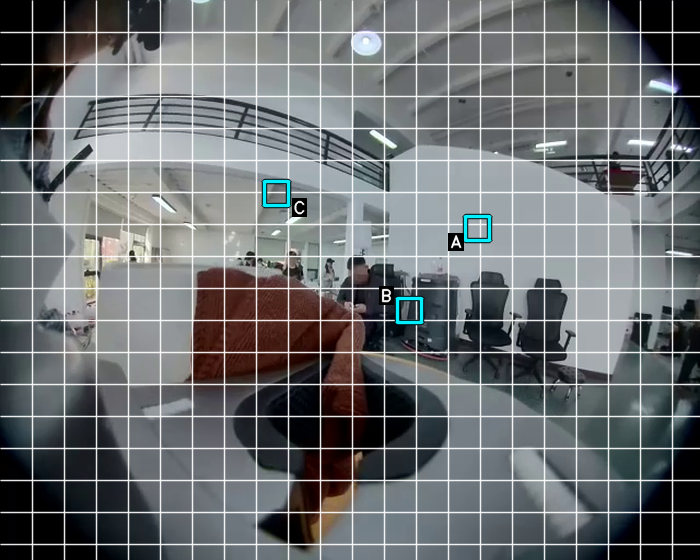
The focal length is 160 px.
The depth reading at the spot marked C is 2.7 metres.
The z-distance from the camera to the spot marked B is 2.0 metres.
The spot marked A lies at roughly 1.8 metres from the camera.
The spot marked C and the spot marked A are 3.3 metres apart.
